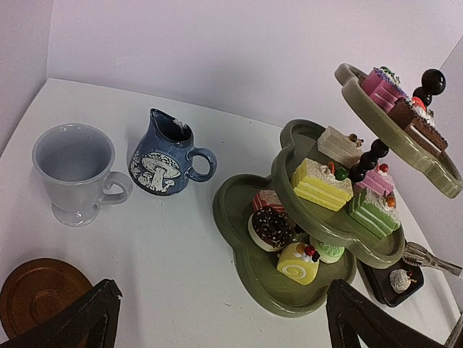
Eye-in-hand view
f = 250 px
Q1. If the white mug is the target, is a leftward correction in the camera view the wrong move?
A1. no

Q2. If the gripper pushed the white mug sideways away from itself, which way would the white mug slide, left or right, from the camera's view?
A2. left

